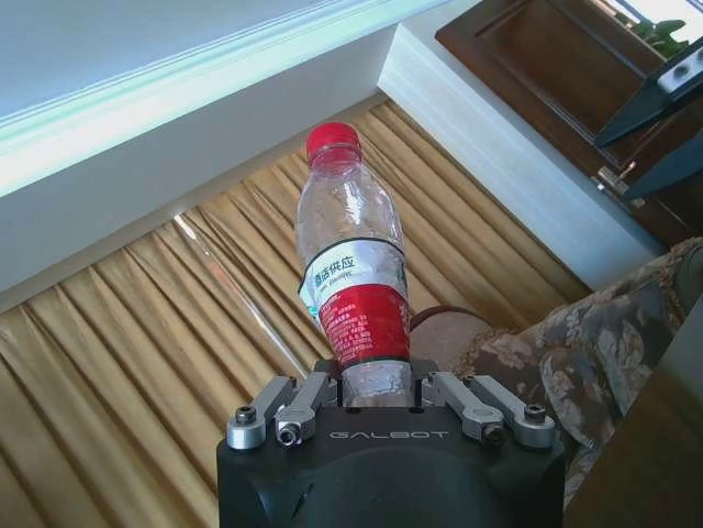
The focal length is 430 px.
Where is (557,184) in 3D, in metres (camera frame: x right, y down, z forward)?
(1.008, -0.421, 2.123)

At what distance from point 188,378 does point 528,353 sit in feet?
4.983

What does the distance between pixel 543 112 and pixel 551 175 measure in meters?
0.302

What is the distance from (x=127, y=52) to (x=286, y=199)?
3.918ft

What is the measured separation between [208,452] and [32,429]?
2.416ft

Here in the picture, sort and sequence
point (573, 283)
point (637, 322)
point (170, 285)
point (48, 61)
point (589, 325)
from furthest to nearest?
point (573, 283)
point (170, 285)
point (48, 61)
point (589, 325)
point (637, 322)

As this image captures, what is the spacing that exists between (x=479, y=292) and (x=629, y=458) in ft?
7.287

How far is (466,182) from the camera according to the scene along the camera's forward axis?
2905 mm

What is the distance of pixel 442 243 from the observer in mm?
2741

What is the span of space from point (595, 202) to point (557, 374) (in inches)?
41.90

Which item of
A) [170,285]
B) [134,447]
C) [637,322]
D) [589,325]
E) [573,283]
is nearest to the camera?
[637,322]

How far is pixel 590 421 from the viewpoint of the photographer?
1236 mm

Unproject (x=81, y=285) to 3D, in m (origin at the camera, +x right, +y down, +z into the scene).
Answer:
(-1.338, 0.077, 2.123)

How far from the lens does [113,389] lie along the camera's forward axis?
1962 millimetres

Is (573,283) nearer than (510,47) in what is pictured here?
No

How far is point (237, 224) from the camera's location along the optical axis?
2489 millimetres

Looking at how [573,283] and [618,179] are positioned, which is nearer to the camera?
[618,179]

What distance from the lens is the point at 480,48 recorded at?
208.8 centimetres

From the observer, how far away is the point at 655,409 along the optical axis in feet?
1.717

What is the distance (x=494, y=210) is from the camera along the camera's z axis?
9.385ft

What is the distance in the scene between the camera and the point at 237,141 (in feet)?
7.005

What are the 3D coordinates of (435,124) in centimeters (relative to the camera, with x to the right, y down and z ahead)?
(47.6, -83.4, 248.8)

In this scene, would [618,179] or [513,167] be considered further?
[513,167]
